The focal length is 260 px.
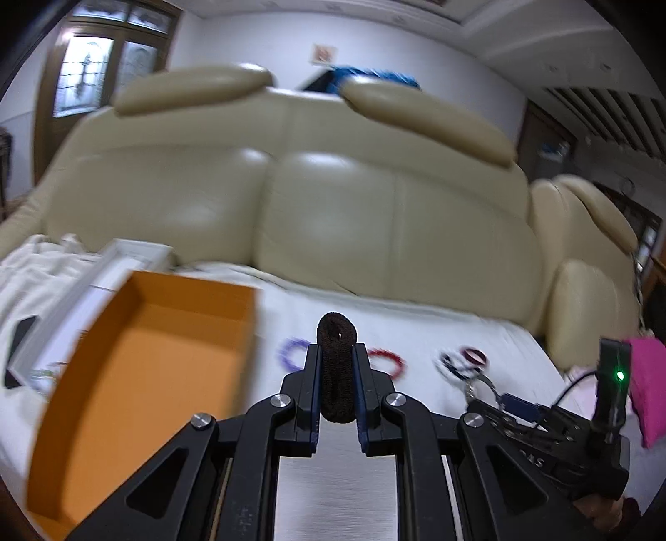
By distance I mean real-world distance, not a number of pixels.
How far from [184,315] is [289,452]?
1.026 ft

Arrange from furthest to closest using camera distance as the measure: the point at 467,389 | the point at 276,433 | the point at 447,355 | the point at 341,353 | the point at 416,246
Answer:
the point at 416,246, the point at 447,355, the point at 467,389, the point at 341,353, the point at 276,433

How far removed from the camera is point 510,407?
0.202 metres

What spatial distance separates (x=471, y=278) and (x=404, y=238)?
0.545 feet

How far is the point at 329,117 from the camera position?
517mm

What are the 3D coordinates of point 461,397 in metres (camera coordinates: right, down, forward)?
(0.177, 0.153, 0.294)

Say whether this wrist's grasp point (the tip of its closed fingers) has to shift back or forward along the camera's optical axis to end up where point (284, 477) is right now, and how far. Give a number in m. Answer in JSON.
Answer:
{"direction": "forward", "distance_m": 0.054}

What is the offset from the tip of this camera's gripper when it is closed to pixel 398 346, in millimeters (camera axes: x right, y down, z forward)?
(98, 55, 230)

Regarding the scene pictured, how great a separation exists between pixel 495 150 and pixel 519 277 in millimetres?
351

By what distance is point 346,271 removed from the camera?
0.442 meters

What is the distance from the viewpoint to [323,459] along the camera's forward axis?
0.206 meters

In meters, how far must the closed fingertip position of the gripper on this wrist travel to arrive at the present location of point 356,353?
0.022

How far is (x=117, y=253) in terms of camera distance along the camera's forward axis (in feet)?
1.191

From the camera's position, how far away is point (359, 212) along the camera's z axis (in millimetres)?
442

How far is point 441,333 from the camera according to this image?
1.337ft

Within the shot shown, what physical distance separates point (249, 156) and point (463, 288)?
528mm

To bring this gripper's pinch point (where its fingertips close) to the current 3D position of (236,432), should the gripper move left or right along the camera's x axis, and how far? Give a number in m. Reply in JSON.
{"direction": "left", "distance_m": 0.031}

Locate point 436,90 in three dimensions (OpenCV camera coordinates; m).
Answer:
(1.449, -2.708, 2.560)

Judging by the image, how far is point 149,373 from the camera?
0.753ft

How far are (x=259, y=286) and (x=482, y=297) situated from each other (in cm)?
44.0

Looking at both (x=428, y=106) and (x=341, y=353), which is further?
(x=428, y=106)

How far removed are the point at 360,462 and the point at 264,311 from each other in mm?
250

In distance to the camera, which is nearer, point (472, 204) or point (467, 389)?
point (467, 389)

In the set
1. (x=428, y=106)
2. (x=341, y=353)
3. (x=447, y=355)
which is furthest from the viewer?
(x=428, y=106)

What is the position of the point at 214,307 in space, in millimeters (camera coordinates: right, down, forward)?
(-156, 29, 315)

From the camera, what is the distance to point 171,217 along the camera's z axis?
1.358ft
